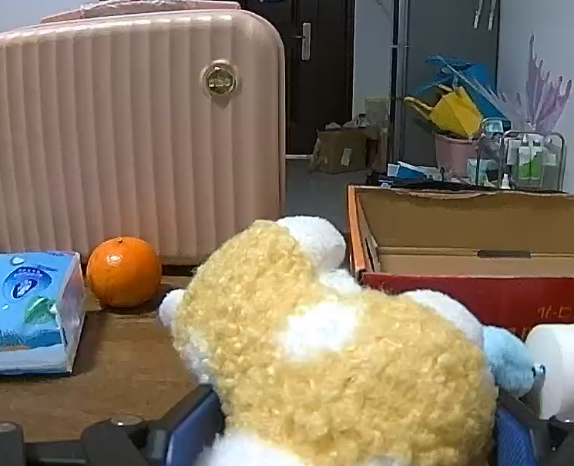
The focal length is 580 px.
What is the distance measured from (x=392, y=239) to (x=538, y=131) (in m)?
1.924

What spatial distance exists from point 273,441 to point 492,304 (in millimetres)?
267

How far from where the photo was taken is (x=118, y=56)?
1.526 feet

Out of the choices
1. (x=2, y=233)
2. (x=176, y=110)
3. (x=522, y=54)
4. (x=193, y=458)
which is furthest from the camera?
(x=522, y=54)

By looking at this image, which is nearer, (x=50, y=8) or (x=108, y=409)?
(x=108, y=409)

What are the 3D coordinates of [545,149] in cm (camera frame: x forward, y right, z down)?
(189.2, 91.0, -30.6)

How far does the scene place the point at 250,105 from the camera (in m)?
0.474

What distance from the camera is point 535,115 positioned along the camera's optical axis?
7.328 ft

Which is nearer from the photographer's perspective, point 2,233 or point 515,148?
point 2,233

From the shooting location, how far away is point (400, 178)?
2875mm

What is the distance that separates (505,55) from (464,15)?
1.044ft

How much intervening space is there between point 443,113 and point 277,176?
2.288m

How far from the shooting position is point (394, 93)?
3.022 metres

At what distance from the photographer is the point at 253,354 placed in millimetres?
128

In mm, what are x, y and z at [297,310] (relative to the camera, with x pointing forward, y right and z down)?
(131, 2, 18)

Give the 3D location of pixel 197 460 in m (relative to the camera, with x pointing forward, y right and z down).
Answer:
(0.117, -0.020, 0.049)

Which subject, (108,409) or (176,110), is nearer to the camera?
(108,409)

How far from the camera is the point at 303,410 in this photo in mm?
111

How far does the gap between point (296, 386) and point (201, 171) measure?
39.4cm

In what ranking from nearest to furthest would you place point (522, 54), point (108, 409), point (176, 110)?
point (108, 409) < point (176, 110) < point (522, 54)

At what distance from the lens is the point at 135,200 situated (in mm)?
505

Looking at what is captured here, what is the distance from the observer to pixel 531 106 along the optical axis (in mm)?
2305

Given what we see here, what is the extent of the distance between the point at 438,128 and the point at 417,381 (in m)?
2.734
